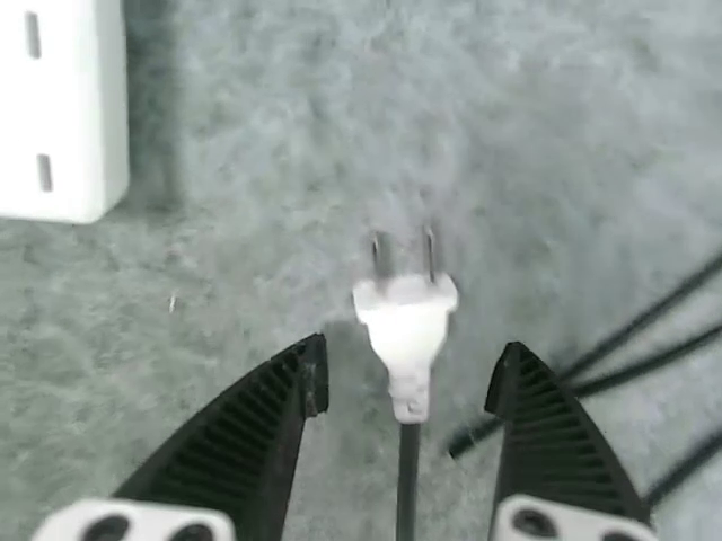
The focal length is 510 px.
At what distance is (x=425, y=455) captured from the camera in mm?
158

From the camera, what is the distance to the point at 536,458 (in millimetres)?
89

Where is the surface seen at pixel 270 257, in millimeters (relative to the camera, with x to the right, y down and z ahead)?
(-24, -3, 123)

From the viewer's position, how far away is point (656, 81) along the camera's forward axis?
0.388ft

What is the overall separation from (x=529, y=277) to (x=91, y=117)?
10.6 centimetres

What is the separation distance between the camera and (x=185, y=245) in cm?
11.9

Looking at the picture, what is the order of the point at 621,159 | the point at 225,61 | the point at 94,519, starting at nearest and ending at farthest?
the point at 94,519 → the point at 225,61 → the point at 621,159

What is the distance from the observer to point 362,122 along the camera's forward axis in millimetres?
113

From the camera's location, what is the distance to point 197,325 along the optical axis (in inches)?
5.03

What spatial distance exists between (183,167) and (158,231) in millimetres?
16

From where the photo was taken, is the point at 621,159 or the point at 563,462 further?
the point at 621,159

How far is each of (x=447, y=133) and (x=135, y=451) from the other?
11.9 centimetres

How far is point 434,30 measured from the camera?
0.11m

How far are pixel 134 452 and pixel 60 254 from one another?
0.198ft

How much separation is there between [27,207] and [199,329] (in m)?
0.05

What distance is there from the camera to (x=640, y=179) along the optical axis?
12.8 cm

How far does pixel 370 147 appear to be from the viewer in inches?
4.54

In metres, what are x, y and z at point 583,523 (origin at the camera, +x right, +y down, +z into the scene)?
(0.031, 0.036, 0.074)

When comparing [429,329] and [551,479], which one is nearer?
[551,479]

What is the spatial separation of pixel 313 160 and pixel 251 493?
0.227 feet

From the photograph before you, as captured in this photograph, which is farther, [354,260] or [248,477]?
[354,260]

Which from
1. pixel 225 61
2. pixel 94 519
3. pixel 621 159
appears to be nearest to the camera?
pixel 94 519

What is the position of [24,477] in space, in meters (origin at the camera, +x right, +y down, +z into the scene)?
(-0.096, 0.057, 0.140)
